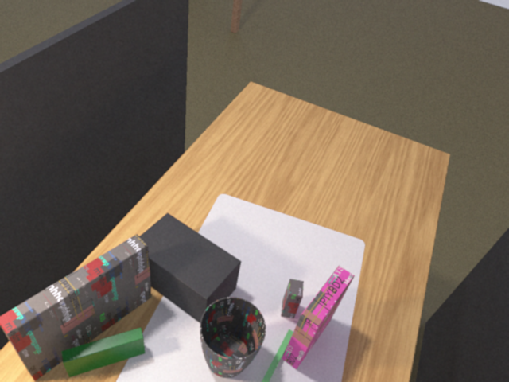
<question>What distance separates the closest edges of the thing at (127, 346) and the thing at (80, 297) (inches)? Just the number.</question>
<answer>0.4</answer>
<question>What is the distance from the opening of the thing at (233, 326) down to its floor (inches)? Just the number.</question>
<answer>3.6</answer>
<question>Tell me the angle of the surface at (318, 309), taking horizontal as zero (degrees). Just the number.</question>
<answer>0</answer>
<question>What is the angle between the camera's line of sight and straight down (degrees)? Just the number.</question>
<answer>45</answer>
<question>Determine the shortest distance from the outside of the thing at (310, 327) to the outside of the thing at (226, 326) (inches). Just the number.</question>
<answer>1.6</answer>
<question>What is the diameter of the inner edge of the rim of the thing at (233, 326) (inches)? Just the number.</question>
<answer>3.5</answer>
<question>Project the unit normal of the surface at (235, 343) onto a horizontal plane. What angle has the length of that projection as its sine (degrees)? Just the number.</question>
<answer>0</answer>
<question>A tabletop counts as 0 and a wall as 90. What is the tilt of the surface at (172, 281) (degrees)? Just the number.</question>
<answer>90</answer>
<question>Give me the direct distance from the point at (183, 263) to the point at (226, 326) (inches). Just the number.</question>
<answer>4.7</answer>
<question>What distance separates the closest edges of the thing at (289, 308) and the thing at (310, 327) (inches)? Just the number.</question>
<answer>0.9</answer>
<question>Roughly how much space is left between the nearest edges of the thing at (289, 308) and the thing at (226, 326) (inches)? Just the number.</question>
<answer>2.8</answer>
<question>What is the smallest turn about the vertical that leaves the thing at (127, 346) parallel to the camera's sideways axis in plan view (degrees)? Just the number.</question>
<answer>23</answer>
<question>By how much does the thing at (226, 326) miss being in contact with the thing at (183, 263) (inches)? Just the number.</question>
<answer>0.7</answer>
